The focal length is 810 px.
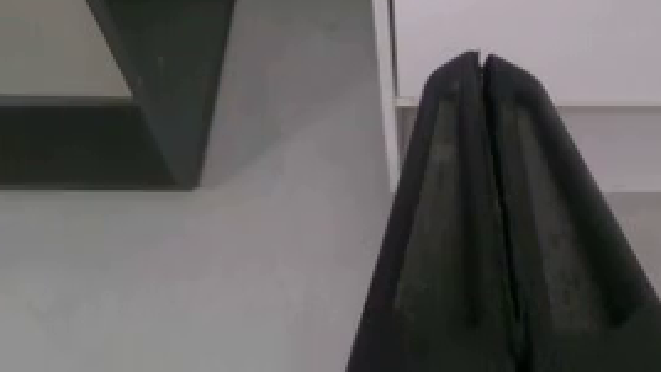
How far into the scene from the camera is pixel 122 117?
70.5 cm

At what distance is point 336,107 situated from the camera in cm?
72.6

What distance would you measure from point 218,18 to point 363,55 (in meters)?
0.14

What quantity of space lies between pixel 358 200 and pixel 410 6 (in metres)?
0.23

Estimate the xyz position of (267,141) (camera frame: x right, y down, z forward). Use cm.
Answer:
(-5.4, -3.9, 71.5)

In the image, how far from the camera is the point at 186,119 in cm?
66.2

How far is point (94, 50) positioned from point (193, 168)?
17.2 cm

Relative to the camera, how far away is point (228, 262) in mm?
660

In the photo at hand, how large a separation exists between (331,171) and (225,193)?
9.0cm

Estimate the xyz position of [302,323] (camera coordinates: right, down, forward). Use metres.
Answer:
(-0.020, 0.104, 0.627)

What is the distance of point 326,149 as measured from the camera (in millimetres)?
704

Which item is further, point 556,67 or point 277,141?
point 277,141

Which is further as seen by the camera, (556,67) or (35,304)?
(35,304)

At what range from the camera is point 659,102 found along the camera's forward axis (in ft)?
1.72

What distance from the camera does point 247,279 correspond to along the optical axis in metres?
0.65

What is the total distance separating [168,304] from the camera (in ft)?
2.13

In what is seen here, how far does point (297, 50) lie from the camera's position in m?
0.77

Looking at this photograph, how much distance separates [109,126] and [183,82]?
9.2cm

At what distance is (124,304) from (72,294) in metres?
0.04

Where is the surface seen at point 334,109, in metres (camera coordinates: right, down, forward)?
(0.004, -0.069, 0.725)
